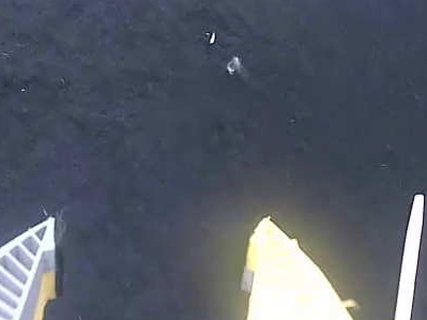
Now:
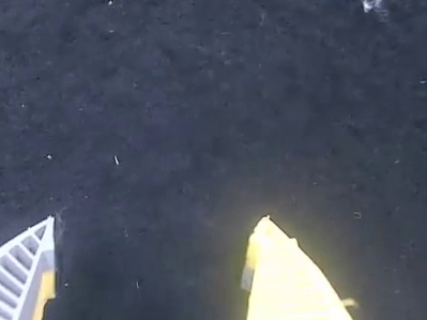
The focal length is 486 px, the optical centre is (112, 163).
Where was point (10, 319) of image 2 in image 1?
on the gripper
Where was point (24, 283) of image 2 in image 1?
on the gripper
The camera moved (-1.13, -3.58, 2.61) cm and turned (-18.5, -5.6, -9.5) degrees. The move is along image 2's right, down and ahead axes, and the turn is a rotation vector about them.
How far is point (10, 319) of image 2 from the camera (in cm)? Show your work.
Match in image 1: it moves with the camera, so can't triangulate
Estimated depth ≈ 9.5 cm
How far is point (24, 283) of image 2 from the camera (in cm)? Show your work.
Match in image 1: it moves with the camera, so can't triangulate
Estimated depth ≈ 10.7 cm
